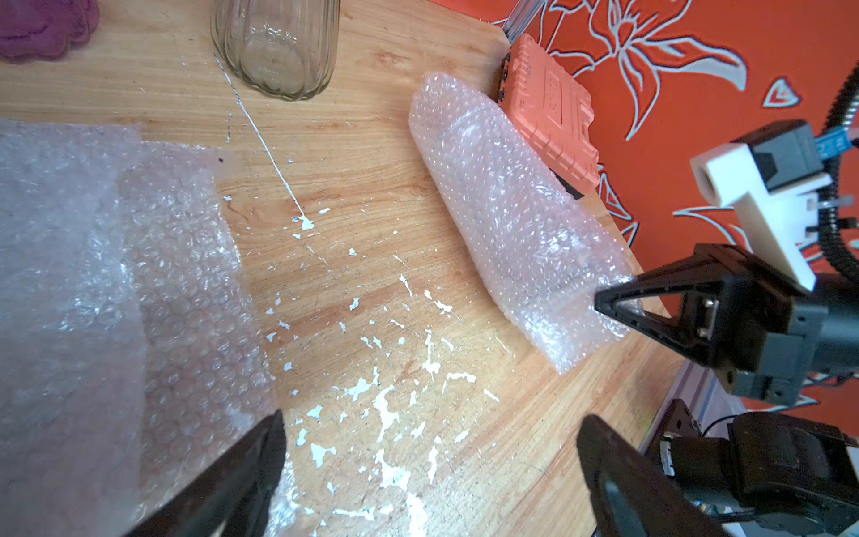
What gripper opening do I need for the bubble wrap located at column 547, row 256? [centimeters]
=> about 10.6 centimeters
